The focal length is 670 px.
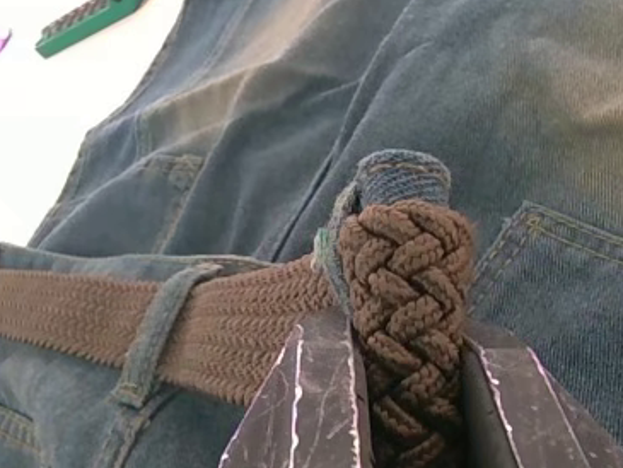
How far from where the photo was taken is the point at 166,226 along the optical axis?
0.301 m

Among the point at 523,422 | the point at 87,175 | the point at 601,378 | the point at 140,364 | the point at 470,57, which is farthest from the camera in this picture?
the point at 87,175

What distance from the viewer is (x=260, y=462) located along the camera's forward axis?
6.3 cm

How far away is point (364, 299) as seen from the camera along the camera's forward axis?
8.4cm

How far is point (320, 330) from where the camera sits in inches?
3.19

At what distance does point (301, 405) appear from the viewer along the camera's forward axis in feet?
0.221

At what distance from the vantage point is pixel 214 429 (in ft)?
0.595

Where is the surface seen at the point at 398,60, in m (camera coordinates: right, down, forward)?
(0.034, -0.068, 0.263)

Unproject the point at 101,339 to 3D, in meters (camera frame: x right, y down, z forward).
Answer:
(-0.068, 0.034, 0.223)

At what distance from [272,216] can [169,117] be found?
0.122 m

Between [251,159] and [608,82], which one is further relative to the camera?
[251,159]

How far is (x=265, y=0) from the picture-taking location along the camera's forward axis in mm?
419

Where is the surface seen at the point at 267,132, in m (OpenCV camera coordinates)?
(-0.018, -0.043, 0.286)

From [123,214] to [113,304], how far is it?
0.103m

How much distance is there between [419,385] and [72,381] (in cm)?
17.4

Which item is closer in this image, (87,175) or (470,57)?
(470,57)

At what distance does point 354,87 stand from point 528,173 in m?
0.097

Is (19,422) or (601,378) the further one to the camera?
(19,422)

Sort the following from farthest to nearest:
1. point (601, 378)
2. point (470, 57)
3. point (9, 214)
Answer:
point (9, 214) > point (470, 57) > point (601, 378)

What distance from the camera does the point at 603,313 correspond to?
0.156 m

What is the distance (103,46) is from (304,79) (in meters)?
0.357

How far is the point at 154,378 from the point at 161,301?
2.4 cm

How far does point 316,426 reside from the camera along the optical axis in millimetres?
65
